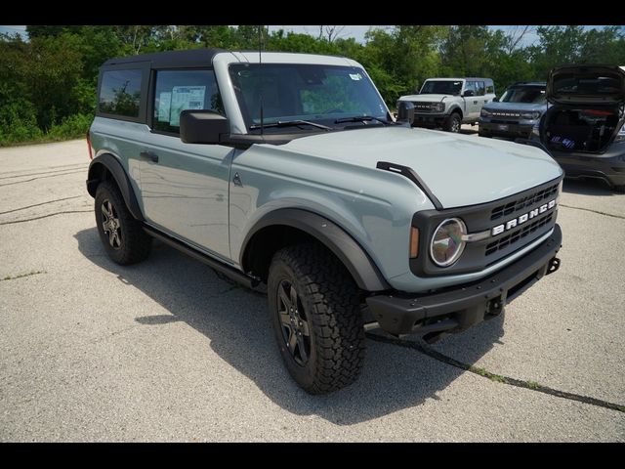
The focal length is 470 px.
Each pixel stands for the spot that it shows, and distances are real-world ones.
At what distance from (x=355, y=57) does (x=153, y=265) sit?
23536mm

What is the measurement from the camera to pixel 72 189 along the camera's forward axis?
8.22 m

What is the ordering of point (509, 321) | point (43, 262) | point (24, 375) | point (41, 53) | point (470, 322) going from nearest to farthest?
point (470, 322) < point (24, 375) < point (509, 321) < point (43, 262) < point (41, 53)

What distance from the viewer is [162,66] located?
3840mm

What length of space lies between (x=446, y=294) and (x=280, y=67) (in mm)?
2056

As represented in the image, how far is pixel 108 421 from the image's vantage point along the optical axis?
259 cm

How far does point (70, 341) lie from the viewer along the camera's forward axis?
11.1 feet

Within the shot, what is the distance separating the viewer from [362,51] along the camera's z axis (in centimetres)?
2725

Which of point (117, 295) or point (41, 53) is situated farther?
point (41, 53)

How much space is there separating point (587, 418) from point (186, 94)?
11.1 feet

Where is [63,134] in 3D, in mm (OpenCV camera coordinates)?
(-8729, -3516, 16547)

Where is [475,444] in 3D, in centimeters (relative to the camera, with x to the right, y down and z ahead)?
(84, 108, 243)

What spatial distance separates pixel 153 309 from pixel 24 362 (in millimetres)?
984

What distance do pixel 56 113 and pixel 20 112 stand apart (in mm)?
1582

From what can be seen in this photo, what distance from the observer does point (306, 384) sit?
2.74 meters

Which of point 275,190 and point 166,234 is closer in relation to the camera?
point 275,190

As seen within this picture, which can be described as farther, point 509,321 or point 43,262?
point 43,262

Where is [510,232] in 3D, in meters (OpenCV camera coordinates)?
(1.08, -0.01, 2.56)

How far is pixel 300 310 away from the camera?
2.74 meters

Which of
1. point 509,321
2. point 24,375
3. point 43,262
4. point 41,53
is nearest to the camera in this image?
point 24,375

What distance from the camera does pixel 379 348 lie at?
11.0 ft

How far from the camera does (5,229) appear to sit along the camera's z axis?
237 inches

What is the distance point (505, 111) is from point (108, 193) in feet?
35.1
